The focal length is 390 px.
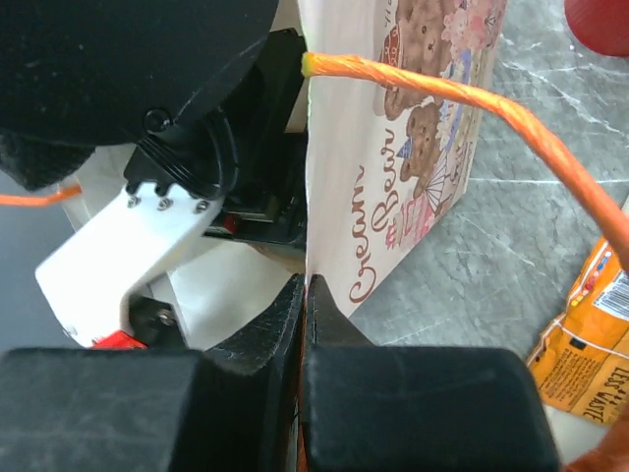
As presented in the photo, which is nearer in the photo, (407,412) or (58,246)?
(407,412)

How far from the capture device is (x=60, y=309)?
0.472 feet

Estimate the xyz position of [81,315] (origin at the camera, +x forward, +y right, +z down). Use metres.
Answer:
(0.140, -0.088, 0.030)

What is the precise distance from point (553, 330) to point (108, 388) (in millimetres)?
417

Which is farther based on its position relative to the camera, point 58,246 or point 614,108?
point 58,246

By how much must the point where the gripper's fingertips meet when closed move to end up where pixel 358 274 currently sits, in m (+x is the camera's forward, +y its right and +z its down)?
(0.029, 0.022, 0.000)

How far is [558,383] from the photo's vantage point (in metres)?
0.361

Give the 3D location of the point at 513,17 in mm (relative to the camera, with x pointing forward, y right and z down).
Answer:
(363, 182, -206)

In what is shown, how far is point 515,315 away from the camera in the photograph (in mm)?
400

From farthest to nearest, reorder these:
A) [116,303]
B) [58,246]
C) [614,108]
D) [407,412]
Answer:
1. [58,246]
2. [614,108]
3. [116,303]
4. [407,412]

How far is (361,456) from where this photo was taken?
0.029m

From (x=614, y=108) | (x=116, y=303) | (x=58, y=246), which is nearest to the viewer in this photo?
(x=116, y=303)

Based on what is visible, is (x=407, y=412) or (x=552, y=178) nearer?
(x=407, y=412)

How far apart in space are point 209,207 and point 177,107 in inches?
2.29

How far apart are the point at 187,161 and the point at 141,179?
0.103 feet

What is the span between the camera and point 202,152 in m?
0.144

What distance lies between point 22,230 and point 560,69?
0.630m

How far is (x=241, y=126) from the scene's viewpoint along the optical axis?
14.3 cm

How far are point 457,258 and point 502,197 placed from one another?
0.076 metres

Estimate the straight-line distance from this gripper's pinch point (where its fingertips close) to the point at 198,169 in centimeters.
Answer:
6.0

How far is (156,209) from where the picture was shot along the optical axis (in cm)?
15.5

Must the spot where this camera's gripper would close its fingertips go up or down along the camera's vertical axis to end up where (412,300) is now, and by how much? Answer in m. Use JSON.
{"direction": "down", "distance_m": 0.053}

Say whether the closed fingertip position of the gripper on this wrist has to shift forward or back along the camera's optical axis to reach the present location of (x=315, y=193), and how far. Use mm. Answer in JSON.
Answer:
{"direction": "back", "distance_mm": 19}

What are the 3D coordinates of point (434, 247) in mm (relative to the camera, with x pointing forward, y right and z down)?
(403, 118, 14)

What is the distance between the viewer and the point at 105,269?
14.5 centimetres

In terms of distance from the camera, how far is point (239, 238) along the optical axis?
16.6 cm

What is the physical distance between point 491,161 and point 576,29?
137mm
